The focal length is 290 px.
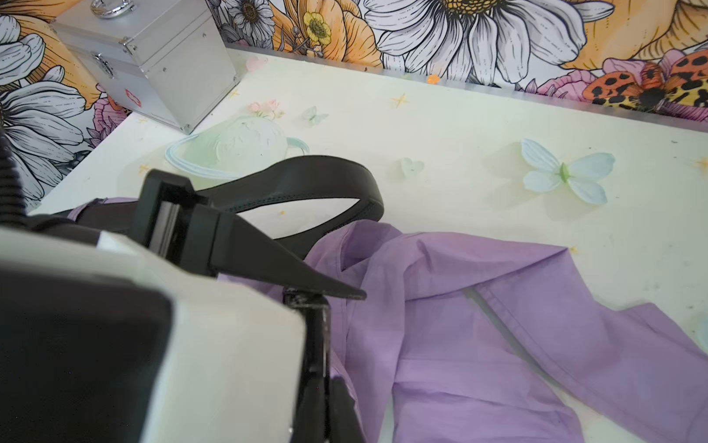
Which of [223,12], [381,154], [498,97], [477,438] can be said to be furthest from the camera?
[223,12]

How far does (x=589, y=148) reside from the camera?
16.61 inches

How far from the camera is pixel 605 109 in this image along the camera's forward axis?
0.467 m

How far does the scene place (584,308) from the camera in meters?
0.278

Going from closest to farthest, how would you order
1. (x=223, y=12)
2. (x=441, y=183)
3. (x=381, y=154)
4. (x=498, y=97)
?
(x=441, y=183) < (x=381, y=154) < (x=498, y=97) < (x=223, y=12)

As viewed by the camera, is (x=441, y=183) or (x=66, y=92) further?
(x=66, y=92)

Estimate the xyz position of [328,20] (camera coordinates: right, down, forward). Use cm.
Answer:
(-5.2, -35.2, 55.0)

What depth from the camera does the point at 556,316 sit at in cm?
28.5

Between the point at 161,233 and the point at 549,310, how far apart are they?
0.317 meters

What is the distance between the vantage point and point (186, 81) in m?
0.478

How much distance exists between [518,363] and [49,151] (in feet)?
2.674

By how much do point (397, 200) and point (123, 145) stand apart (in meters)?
0.529

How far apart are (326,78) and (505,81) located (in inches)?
12.08

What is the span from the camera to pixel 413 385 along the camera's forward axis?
285 mm

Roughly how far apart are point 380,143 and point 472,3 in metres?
0.222

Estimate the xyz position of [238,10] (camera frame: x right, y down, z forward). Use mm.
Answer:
(-253, -428, 617)

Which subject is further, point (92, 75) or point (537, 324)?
point (92, 75)

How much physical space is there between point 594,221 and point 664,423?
7.36 inches

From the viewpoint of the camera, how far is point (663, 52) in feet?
1.329

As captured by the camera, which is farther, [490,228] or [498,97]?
[498,97]

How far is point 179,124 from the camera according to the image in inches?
19.67

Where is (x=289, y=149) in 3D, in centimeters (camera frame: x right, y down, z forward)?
(-10.9, -11.0, 47.7)

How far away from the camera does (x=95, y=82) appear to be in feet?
1.800
